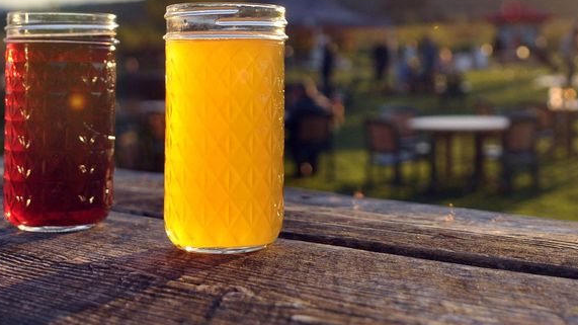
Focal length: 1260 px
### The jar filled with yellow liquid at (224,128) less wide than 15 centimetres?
yes

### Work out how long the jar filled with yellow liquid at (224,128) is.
about 13.8 centimetres

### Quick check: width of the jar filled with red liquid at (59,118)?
about 6.4 centimetres

